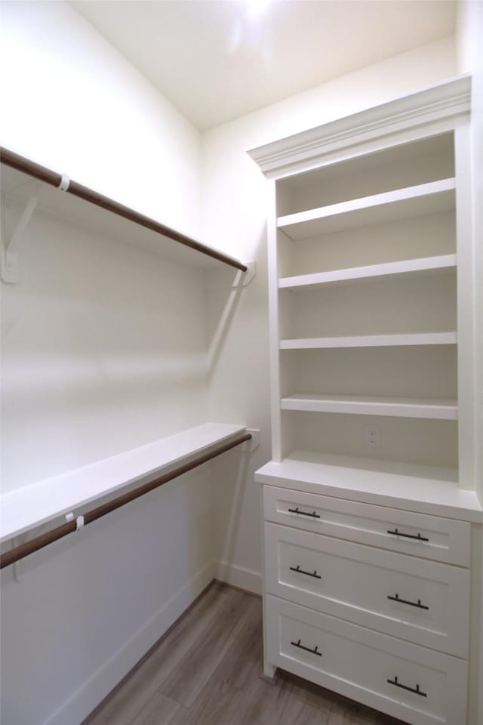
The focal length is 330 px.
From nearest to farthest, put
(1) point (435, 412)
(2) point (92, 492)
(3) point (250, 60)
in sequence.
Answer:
(2) point (92, 492) < (1) point (435, 412) < (3) point (250, 60)

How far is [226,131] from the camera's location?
2.01 meters

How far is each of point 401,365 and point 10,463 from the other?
1.61 metres

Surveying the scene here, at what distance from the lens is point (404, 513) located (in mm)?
1181

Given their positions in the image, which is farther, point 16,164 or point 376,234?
point 376,234

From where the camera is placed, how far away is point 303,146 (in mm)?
1440

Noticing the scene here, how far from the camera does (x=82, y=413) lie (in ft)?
4.31

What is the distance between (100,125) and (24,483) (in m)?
1.46

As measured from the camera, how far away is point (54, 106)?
1.24m

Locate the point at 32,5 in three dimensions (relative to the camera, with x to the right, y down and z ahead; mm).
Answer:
(-743, -1265, 1171)

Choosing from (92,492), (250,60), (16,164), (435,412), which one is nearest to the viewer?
(16,164)

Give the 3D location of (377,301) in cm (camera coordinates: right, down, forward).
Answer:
(66, -29, 159)

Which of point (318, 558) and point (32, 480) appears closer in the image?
point (32, 480)

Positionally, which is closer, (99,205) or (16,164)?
(16,164)

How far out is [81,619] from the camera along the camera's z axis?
1278 millimetres

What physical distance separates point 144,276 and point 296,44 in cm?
126

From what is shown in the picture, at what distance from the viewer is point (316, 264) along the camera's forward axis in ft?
5.69

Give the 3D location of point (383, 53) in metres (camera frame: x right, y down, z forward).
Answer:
(0.67, -1.44, 1.54)

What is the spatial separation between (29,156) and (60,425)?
33.9 inches

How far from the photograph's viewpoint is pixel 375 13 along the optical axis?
136 cm

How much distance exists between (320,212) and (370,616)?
1633 millimetres

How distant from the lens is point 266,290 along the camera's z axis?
1902 millimetres

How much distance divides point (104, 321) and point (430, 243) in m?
1.48
